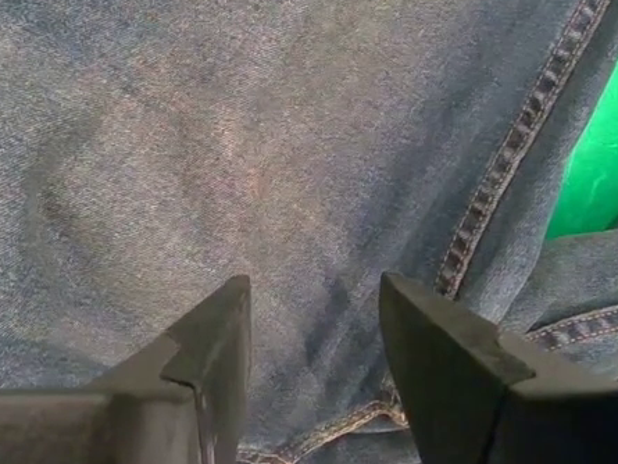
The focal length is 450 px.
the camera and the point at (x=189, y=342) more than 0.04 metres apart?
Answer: Yes.
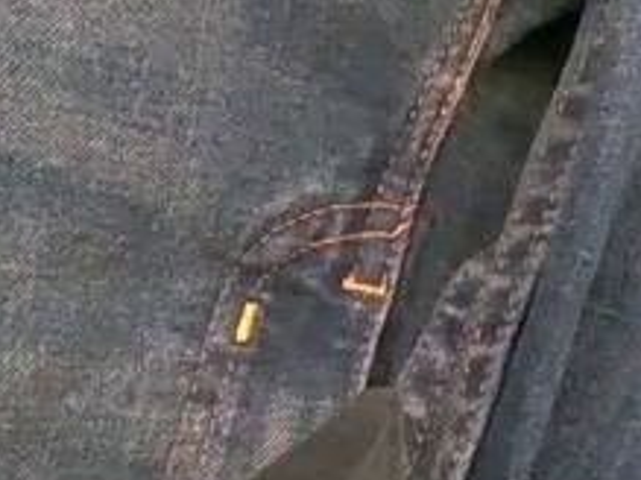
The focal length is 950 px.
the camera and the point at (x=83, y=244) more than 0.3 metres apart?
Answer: No.
